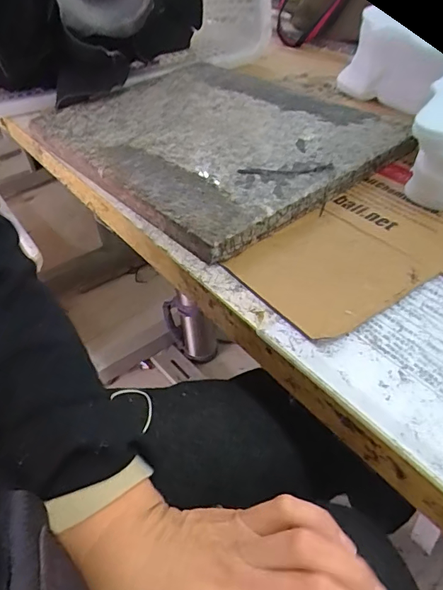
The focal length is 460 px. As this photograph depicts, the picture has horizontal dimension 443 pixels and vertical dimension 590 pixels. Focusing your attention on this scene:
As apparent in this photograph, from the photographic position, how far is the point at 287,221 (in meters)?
0.424

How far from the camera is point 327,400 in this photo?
11.81 inches

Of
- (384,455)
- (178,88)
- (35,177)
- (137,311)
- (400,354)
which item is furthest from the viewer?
(35,177)

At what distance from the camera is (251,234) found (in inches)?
15.70

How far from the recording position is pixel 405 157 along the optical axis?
19.94 inches

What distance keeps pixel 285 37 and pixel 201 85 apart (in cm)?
37.6

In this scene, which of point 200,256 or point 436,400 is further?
point 200,256

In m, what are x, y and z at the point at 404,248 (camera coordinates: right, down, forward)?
(0.155, -0.039, 0.386)

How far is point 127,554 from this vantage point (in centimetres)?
23.8

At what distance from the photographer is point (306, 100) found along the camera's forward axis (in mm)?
577

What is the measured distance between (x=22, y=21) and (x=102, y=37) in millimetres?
106

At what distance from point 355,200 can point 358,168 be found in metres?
0.037

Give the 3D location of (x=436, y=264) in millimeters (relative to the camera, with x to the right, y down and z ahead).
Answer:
(176, -25, 373)

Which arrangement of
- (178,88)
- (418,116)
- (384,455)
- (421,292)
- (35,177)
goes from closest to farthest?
(384,455) → (421,292) → (418,116) → (178,88) → (35,177)

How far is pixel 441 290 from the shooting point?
1.152ft

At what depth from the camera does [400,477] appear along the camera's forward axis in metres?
0.271

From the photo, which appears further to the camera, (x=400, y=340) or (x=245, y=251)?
(x=245, y=251)

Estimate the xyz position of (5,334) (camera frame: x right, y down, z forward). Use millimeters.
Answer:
(-129, 23, 272)

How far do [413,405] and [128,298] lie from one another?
140.3 centimetres

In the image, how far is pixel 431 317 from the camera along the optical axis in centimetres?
33.4

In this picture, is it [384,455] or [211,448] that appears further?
[211,448]

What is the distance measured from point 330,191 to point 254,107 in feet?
0.684

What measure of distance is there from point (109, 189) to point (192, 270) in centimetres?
17.0
